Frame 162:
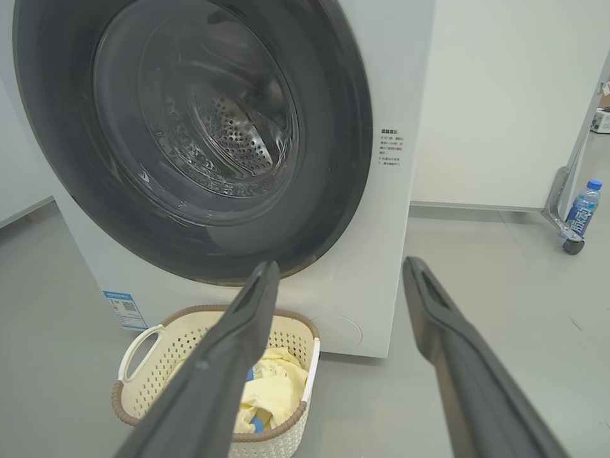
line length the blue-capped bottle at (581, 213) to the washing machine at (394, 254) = 0.879 m
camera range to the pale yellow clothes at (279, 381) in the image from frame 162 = 0.527 m
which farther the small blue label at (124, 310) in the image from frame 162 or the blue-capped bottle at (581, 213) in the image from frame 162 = the blue-capped bottle
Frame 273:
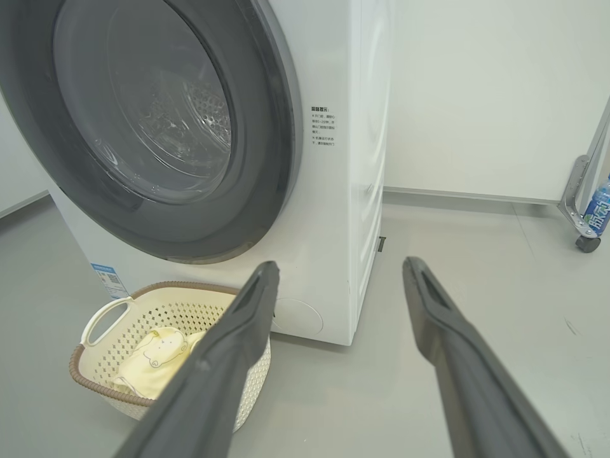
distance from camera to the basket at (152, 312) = 0.632 m
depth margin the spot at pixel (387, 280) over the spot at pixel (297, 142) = 0.407 m
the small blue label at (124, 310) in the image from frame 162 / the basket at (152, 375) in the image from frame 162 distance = 0.197 m
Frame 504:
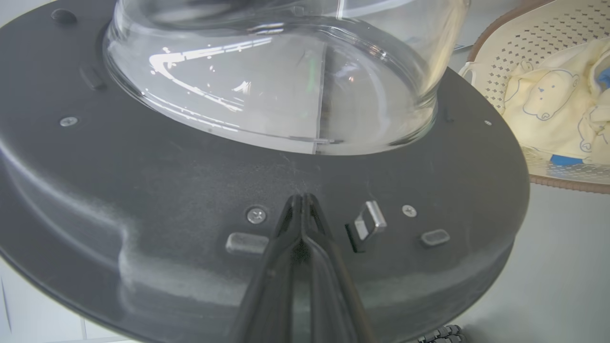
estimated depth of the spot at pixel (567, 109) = 0.304 m
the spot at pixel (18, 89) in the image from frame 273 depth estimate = 0.481 m
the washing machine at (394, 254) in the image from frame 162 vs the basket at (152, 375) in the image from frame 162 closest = the washing machine
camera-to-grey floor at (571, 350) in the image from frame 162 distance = 0.601 m
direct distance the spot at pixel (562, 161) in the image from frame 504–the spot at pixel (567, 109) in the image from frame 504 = 0.070 m
